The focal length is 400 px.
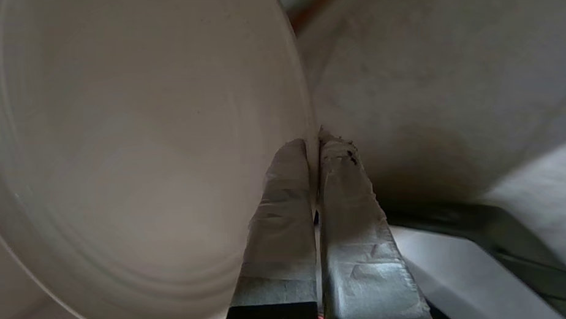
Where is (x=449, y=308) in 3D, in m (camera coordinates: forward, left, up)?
(0.478, -0.204, -0.182)

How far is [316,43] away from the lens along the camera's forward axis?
2.284ft

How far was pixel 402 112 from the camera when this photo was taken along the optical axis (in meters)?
0.693

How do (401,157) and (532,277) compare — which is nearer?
(532,277)

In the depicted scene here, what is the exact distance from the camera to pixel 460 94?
646 millimetres

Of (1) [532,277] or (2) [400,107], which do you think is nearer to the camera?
(1) [532,277]

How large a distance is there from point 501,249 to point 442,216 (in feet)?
0.246

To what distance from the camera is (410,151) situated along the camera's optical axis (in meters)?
0.714

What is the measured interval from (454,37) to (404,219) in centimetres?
31.9

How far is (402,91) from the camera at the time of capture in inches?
26.79

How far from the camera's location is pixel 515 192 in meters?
0.667

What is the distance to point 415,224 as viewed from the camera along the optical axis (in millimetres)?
473

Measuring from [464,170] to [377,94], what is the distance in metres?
0.202

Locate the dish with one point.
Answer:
[108,151]

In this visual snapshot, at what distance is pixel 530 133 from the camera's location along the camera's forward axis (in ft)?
2.058

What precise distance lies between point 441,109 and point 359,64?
0.158 meters

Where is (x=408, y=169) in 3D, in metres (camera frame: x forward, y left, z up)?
(0.728, -0.230, -0.019)
